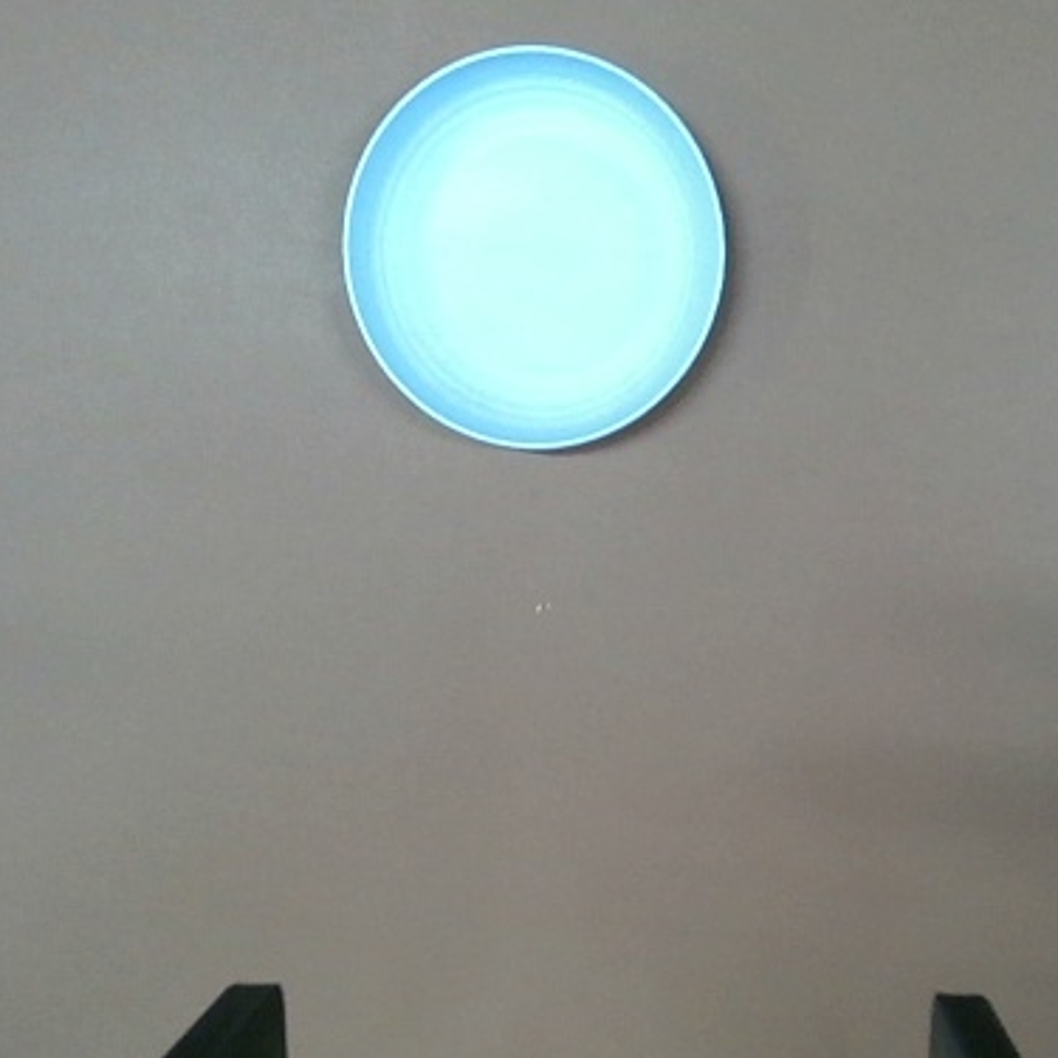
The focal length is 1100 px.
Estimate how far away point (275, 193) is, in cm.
58.9
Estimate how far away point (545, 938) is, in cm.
67.2
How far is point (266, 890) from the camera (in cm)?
67.5
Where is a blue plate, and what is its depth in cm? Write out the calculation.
Location: (534, 224)
Edges: (534, 46), (534, 447)
Span in the image = 447 - 46 = 401 px
Real span ≈ 20.2 cm
Distance = focal length * real span / span in the image = 1100 * 20.2 / 401 = 55.4 cm
